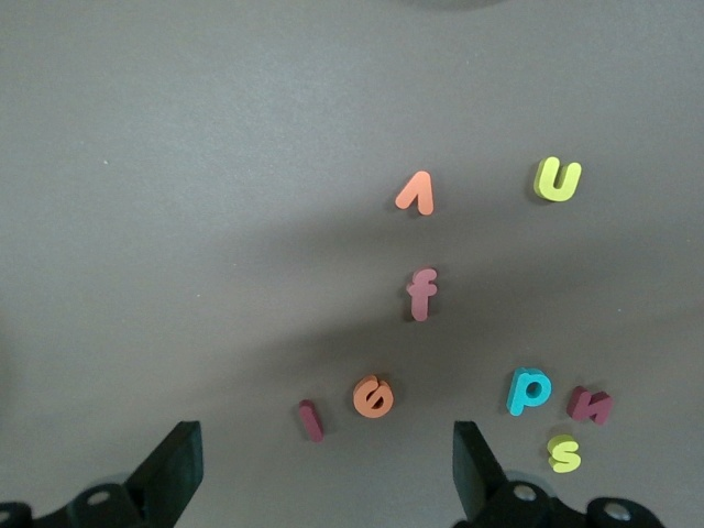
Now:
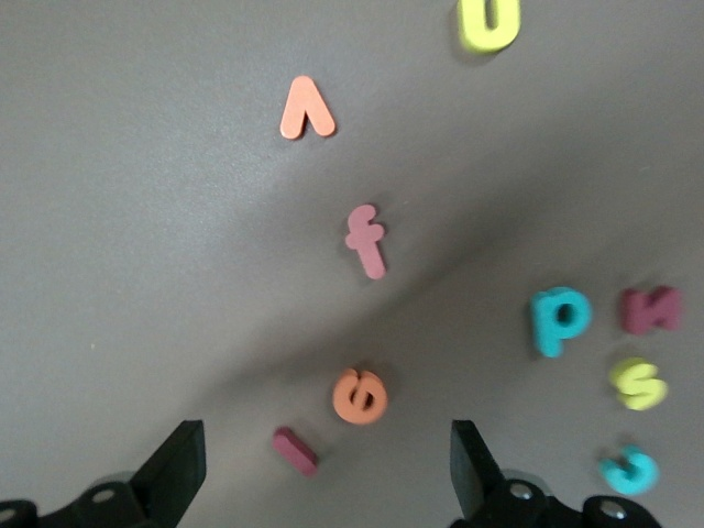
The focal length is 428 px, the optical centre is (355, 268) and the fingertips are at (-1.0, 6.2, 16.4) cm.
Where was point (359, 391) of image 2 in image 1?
[374, 394]
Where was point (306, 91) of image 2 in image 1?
[423, 182]
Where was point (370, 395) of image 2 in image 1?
[381, 399]
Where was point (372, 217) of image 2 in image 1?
[432, 279]
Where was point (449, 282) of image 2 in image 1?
[465, 340]
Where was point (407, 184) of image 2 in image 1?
[462, 264]
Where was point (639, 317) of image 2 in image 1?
[581, 408]
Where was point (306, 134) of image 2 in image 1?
[410, 208]
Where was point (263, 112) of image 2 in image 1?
[387, 184]
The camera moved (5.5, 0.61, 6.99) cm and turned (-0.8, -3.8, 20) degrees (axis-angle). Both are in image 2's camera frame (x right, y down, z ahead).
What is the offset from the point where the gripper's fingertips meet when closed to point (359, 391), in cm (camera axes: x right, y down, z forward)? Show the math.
Same point in image 1: (374, 394)
Lens distortion: small
Without the rotation = (374, 394) rotated by (0.8, 3.8, -20) degrees = (443, 370)
Disparity in x = 443 - 359 = 84 px
Pixels from centre = 443 - 355 = 88 px
Depth = (focal length · move right - pixels from centre · move ahead) / disparity = (428 · 5.5 - 88 · 6.99) / 84 = (2354 - 615.12) / 84 = 1738.88 / 84 = 20.7 cm
Right of the camera = (x - centre x) · depth / focal length = (359 - 355) · 20.7 / 428 = 0.2 cm
Down from the camera = (y - centre y) · depth / focal length = (391 - 268) · 20.7 / 428 = 5.9 cm
From the fingertips = (right, down, depth) - fingertips = (0.2, 5.9, 20.7) - (-1.0, 6.2, 16.4) = (1.2, -0.3, 4.3) cm
Would the fingertips close on that exact spot? no
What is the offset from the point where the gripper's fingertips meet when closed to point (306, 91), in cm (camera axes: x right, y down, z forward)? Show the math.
Same point in image 1: (423, 182)
Lens distortion: small
Without the rotation = (423, 182) rotated by (0.8, 3.8, -20) degrees = (417, 152)
Disparity in x = 417 - 306 = 111 px
Pixels from centre = 417 - 355 = 62 px
Depth = (focal length · move right - pixels from centre · move ahead) / disparity = (428 · 5.5 - 62 · 6.99) / 111 = (2354 - 433.38) / 111 = 1920.62 / 111 = 17.3 cm
Right of the camera = (x - centre x) · depth / focal length = (306 - 355) · 17.3 / 428 = -2.0 cm
Down from the camera = (y - centre y) · depth / focal length = (91 - 268) · 17.3 / 428 = -7.2 cm
From the fingertips = (right, down, depth) - fingertips = (-2.0, -7.2, 17.3) - (-1.0, 6.2, 16.4) = (-1.0, -13.4, 0.9) cm
Would the fingertips close on that exact spot? no
